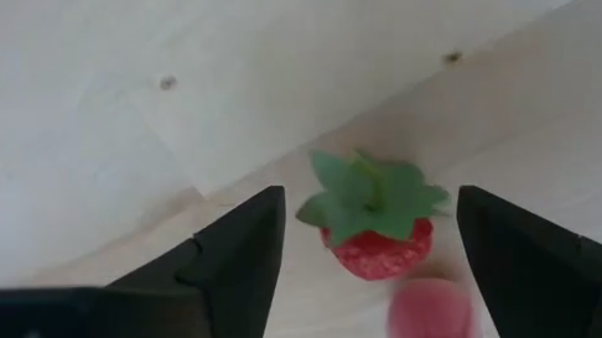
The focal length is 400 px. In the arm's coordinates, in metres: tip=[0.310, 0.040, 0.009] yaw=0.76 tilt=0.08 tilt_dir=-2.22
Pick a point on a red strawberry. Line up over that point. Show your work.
Red strawberry: at (370, 228)
Spot straight below the gripper: (374, 183)
Offset right in the image ~ 0.000 m
Offset up in the image ~ -0.012 m
Image right, in the arm's axes = (cos(yaw), sin(yaw)) = (cos(0.76), sin(0.76)) = (0.725, 0.689)
Image up, in the arm's axes = (-sin(yaw), cos(yaw)) = (-0.689, 0.725)
Move = offset right * image right + offset up * image up = 0.000 * (0.725, 0.689) + (-0.012) * (-0.689, 0.725) = (0.008, -0.009) m
Goal = tip + move = (0.310, 0.040) + (0.008, -0.009) = (0.318, 0.031) m
Distance to move = sqrt(0.008**2 + (-0.009)**2) = 0.012 m
Lined up to begin with (within 0.02 m)? 0.012 < 0.02, so yes
